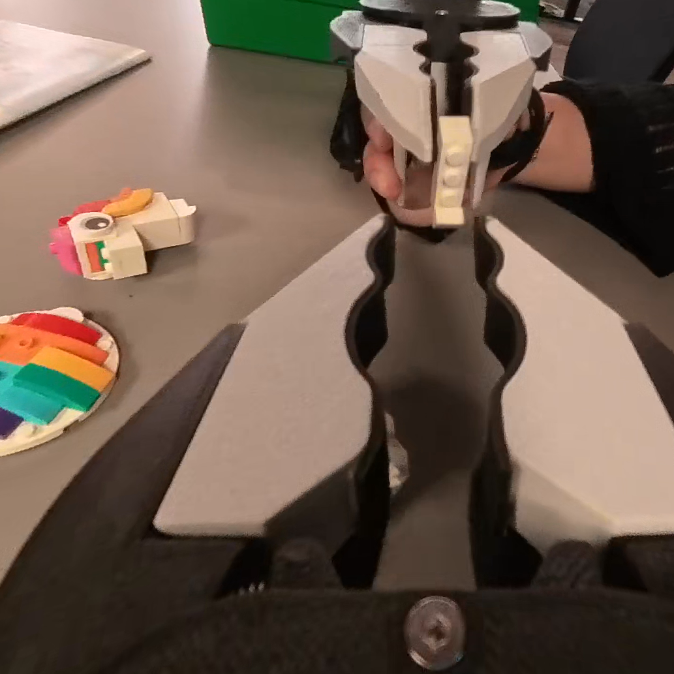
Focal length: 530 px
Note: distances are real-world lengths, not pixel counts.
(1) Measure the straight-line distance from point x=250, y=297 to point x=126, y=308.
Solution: Approx. 5.0 centimeters
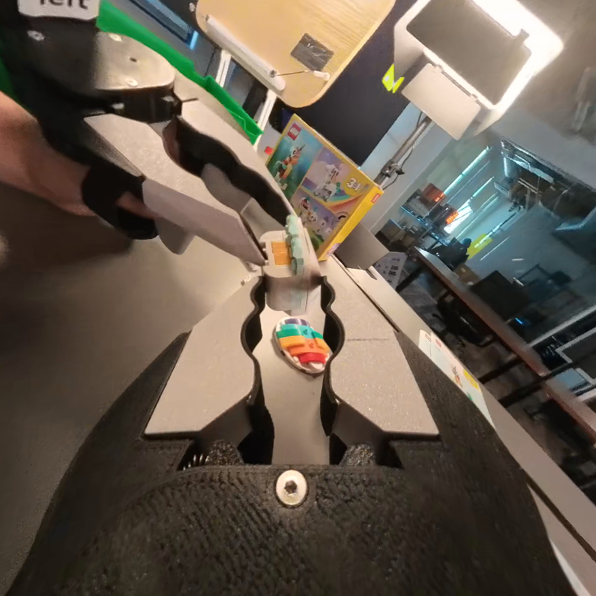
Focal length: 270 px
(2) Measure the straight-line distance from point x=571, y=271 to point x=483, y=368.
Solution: Approx. 276.6 centimeters
